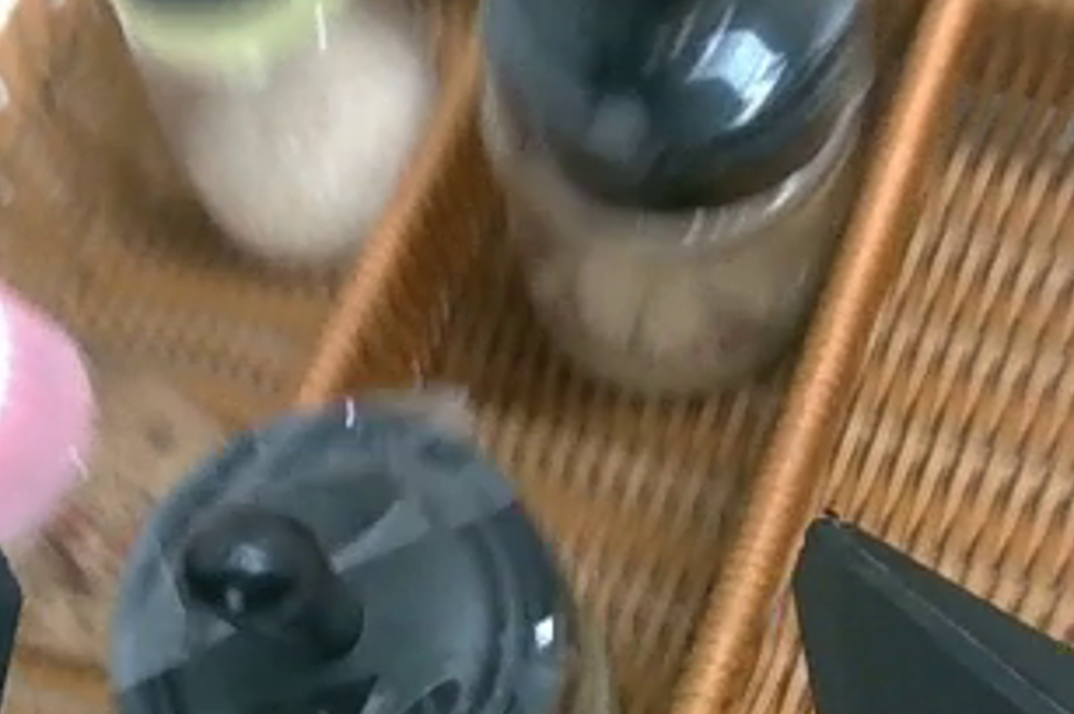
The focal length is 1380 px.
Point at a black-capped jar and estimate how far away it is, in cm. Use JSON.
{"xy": [669, 8], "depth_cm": 19.5}
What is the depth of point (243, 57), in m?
0.25
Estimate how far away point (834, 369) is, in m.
0.24
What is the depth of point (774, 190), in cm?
21.9
